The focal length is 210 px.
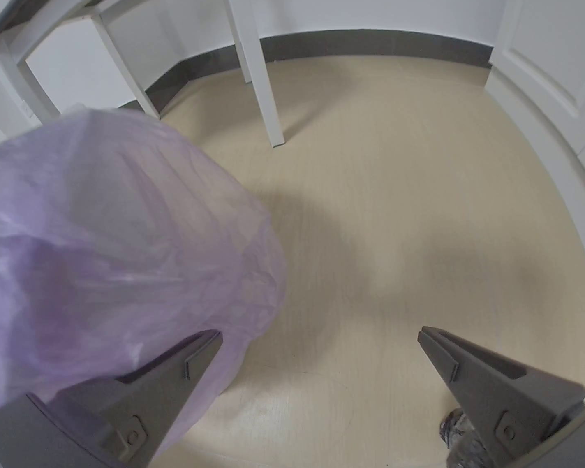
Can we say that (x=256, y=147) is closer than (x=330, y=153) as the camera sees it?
No

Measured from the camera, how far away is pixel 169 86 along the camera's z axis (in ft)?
2.057

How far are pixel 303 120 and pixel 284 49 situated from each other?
1.430 feet

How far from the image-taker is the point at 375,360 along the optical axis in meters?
0.206

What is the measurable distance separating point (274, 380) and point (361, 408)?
102 mm

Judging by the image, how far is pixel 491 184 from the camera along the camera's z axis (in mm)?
267

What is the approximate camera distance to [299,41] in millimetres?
563

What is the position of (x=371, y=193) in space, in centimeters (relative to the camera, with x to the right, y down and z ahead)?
(11.8, -6.1, 30.5)

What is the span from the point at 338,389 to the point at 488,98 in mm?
766

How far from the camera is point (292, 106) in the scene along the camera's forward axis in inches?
18.09

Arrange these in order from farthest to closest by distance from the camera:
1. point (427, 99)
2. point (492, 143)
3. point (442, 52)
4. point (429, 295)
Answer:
point (442, 52)
point (427, 99)
point (492, 143)
point (429, 295)

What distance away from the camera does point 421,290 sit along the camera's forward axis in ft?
0.746

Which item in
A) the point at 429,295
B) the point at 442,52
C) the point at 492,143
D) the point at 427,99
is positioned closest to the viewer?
the point at 429,295

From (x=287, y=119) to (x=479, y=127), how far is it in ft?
1.444

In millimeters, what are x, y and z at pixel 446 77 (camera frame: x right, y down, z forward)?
(459, -482, 448)

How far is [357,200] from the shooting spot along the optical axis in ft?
0.998

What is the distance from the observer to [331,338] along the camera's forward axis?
227mm

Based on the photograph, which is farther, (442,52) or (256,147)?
(442,52)

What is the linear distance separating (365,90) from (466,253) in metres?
0.452

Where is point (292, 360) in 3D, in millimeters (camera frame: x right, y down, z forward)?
(-3, 145, 225)

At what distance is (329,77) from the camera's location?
512 millimetres

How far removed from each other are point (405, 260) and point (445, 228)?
0.081 m

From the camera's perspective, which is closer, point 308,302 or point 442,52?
point 308,302
